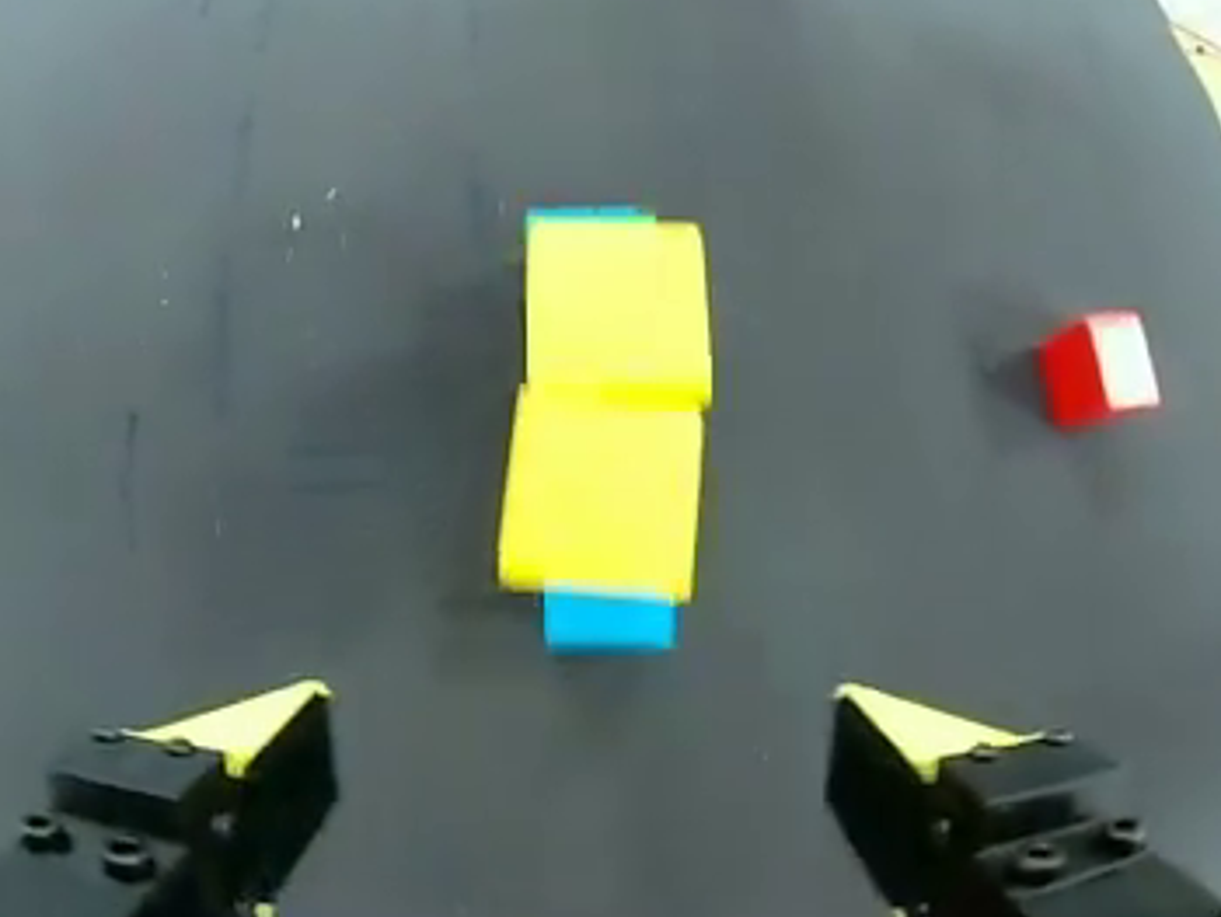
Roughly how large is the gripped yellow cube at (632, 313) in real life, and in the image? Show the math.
True size ~ 3.0 cm
Edge pixels: (528, 313), (706, 313)
Size in the image = 706 - 528 = 178 px
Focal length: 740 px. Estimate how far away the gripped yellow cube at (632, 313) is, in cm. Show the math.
Depth = focal length * true size / size in the image = 740 * 3.0 / 178 = 12.5 cm
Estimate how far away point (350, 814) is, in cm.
18.2
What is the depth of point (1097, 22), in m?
0.264
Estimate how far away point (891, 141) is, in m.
0.236
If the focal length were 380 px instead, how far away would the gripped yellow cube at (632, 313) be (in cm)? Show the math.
Depth = focal length * true size / size in the image = 380 * 3.0 / 178 = 6.4 cm
